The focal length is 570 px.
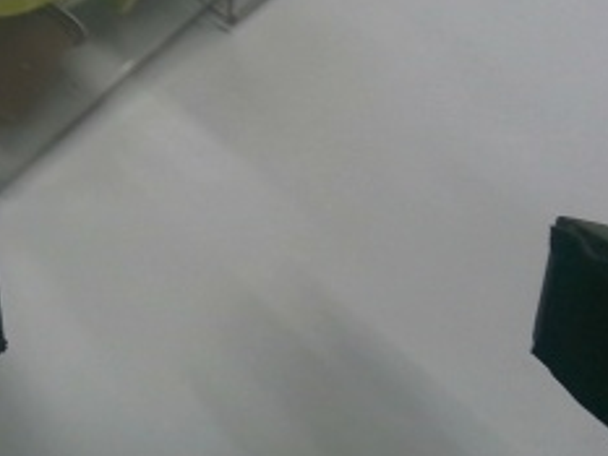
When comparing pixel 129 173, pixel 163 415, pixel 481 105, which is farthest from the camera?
pixel 481 105

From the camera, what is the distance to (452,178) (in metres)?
0.164

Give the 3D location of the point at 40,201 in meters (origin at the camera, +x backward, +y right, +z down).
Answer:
(-0.146, -0.072, -0.007)

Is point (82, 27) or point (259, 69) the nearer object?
point (82, 27)

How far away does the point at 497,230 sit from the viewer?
0.524ft

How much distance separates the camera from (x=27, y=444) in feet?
0.406

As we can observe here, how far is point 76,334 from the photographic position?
0.134 m

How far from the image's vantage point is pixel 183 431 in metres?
0.130

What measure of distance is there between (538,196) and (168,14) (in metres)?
0.119

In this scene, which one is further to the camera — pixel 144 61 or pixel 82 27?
pixel 144 61

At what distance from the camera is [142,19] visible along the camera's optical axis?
0.161 meters

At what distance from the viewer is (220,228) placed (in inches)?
5.90

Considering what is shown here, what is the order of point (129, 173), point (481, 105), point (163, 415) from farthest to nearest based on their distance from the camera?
point (481, 105), point (129, 173), point (163, 415)

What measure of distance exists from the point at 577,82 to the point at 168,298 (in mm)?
137

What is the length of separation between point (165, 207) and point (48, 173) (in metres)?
0.035

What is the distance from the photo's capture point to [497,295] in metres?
0.153

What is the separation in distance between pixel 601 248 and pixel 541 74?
0.113 meters

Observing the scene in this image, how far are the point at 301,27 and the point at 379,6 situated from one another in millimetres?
27

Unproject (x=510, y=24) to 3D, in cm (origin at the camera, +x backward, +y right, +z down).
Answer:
(-18.8, 6.4, -6.5)

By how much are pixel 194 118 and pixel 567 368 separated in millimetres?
113

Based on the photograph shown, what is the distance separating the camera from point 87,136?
0.155 meters

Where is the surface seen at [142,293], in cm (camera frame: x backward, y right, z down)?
(-14.0, -4.1, 1.7)

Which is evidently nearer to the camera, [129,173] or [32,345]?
[32,345]
